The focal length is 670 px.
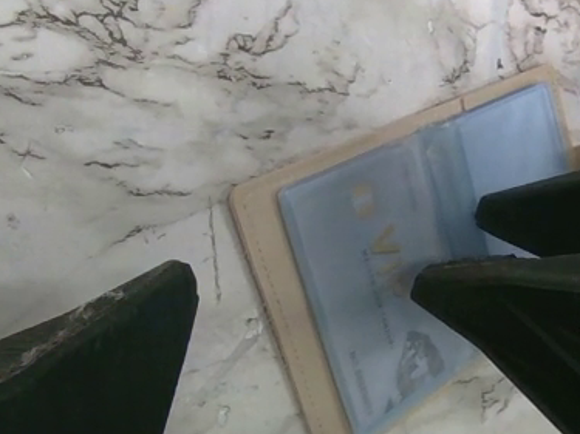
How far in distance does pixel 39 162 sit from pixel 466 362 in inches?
6.68

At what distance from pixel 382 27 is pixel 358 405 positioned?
5.33 inches

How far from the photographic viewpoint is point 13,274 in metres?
0.188

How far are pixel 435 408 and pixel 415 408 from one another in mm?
10

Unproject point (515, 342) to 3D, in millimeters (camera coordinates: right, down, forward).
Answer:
(68, 38, 196)

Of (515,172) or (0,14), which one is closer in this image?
(0,14)

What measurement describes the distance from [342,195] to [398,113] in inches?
1.51

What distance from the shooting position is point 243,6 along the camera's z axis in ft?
0.694

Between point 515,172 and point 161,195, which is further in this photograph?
point 515,172

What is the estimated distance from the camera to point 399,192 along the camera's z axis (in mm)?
243

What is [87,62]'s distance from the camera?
0.631 feet

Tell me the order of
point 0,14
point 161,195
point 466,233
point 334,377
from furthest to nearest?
point 466,233 → point 334,377 → point 161,195 → point 0,14

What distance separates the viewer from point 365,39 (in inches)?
9.17

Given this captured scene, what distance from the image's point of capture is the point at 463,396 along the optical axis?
0.871 ft

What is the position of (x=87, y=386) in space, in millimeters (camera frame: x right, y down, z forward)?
(-29, 25, 108)

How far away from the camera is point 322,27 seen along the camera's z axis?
0.737 ft

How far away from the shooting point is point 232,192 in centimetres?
21.4

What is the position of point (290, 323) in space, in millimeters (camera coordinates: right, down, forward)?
(1, 35, 225)

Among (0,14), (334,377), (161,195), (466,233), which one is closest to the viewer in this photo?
(0,14)

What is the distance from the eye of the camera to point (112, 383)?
0.380 ft

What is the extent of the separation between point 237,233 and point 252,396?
5.2cm

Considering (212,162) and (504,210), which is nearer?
(212,162)

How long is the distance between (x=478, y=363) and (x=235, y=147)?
0.447 ft
